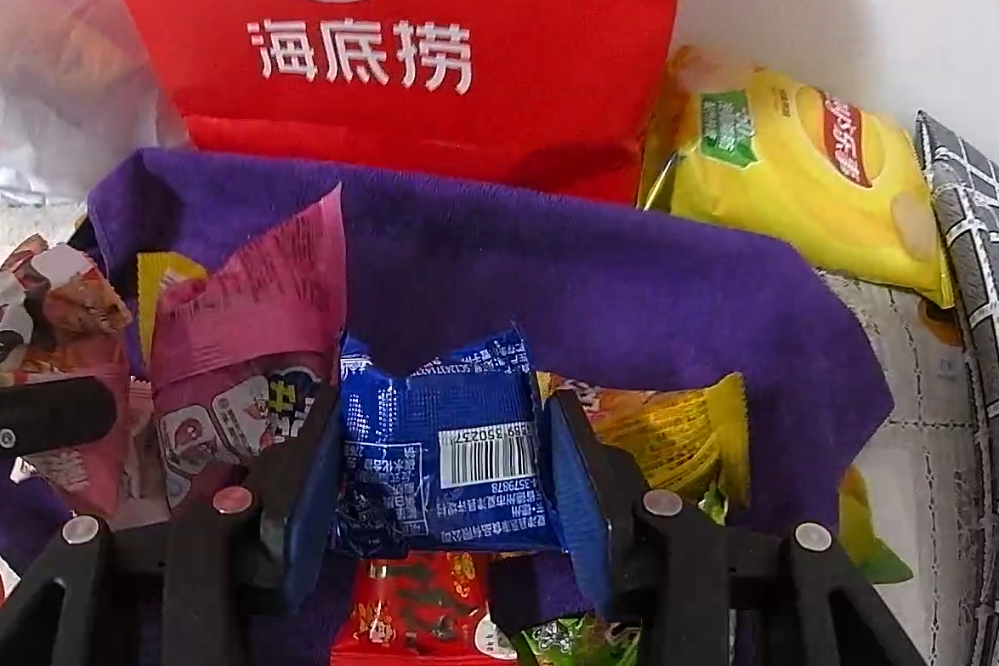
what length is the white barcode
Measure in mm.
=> roughly 20 mm
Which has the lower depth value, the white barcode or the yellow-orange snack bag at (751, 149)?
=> the white barcode
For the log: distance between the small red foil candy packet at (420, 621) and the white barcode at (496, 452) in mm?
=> roughly 71 mm
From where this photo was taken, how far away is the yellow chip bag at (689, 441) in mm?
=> roughly 121 mm
